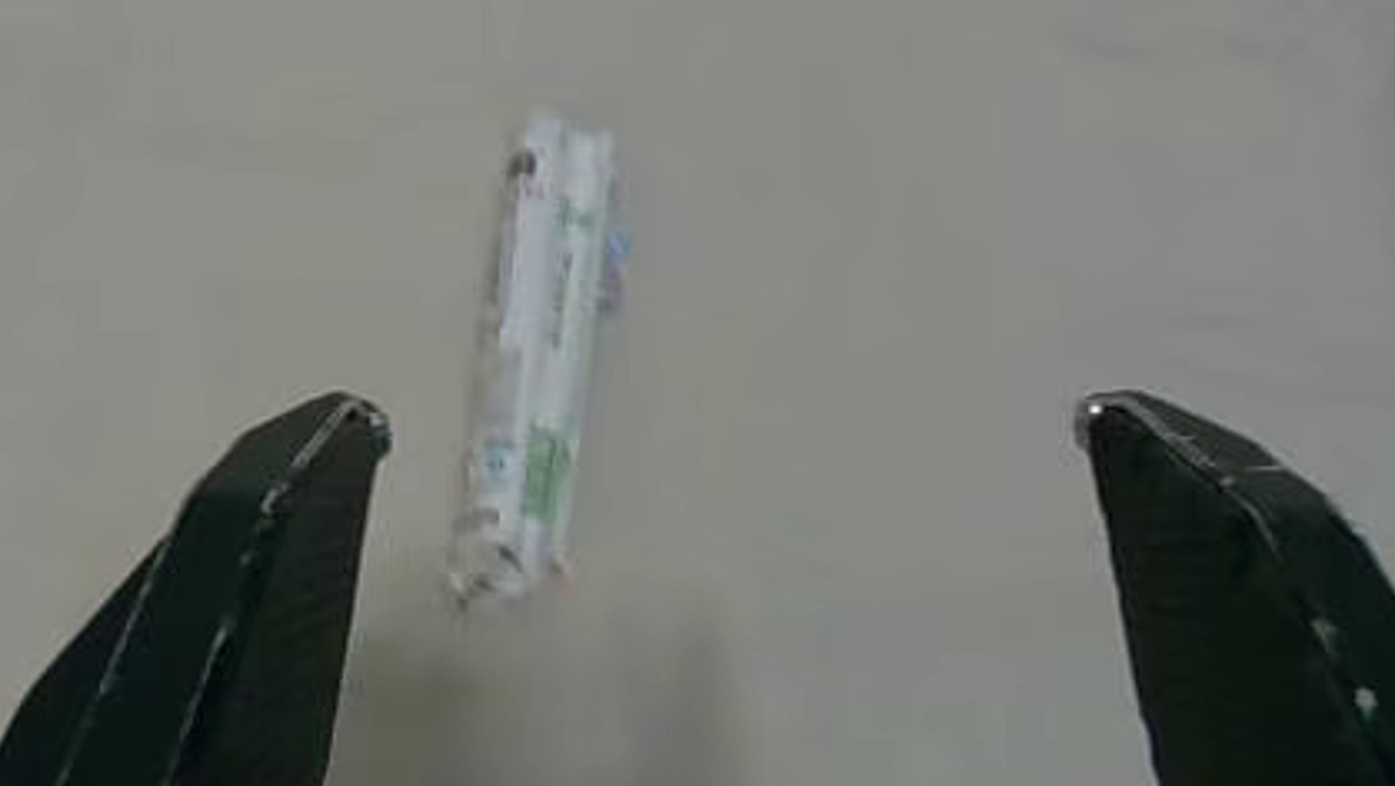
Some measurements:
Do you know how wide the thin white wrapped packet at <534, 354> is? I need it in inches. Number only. 1.3
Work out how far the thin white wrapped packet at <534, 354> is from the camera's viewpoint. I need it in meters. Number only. 0.363
